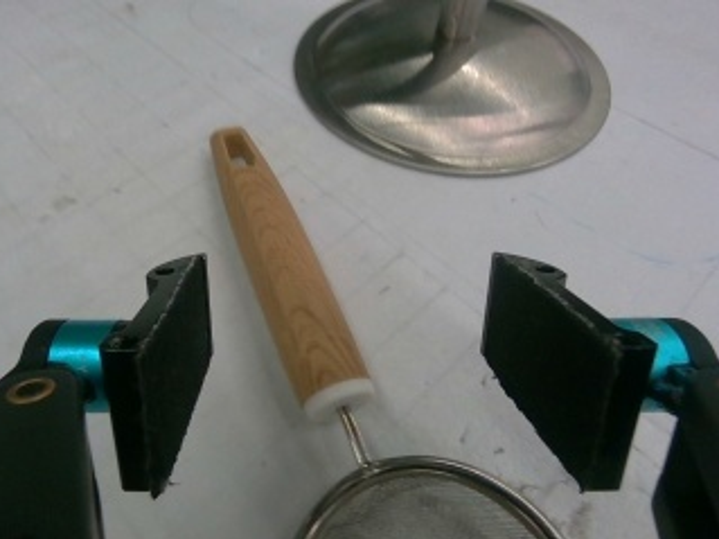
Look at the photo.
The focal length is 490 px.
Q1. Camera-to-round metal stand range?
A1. 21.8 cm

